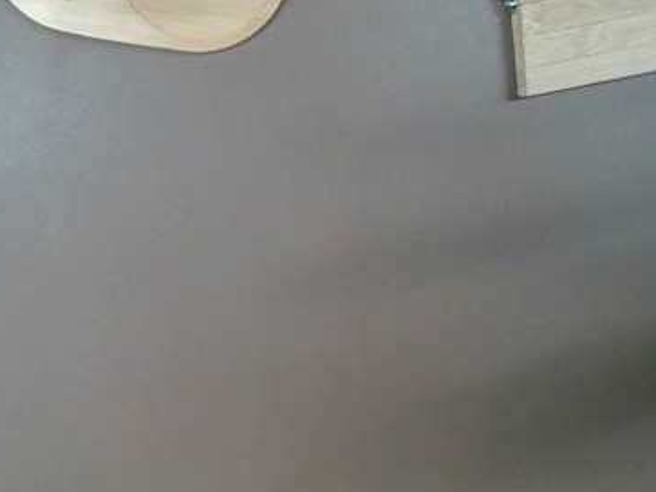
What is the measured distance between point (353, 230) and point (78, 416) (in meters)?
0.278

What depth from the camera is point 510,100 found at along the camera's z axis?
1.882ft

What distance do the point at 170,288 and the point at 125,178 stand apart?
0.094 meters

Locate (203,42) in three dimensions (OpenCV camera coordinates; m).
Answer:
(-0.092, -0.147, 0.521)

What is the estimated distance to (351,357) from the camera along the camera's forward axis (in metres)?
0.591

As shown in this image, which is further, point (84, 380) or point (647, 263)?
point (647, 263)

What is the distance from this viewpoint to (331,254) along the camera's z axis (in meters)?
0.573

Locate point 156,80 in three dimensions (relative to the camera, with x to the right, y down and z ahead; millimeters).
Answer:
(-130, -124, 529)

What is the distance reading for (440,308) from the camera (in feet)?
1.952

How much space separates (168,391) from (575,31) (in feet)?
1.369

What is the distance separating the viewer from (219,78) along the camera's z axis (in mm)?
536

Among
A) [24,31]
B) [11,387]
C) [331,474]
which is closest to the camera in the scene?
[24,31]

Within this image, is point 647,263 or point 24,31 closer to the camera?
point 24,31

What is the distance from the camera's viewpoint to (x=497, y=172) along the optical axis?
1.910ft

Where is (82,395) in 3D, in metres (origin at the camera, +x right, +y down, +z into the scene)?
(-0.206, 0.125, 0.561)

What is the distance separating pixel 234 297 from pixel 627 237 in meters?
0.327

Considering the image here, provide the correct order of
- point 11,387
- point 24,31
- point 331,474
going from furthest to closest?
point 331,474 → point 11,387 → point 24,31

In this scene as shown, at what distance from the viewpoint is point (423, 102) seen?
1.848 feet

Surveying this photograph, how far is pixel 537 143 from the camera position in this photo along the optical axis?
1.913 feet

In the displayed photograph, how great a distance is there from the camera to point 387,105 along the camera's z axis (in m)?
0.560

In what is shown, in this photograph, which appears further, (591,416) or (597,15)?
(591,416)

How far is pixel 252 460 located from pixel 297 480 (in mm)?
45

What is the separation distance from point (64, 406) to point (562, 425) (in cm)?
43.5
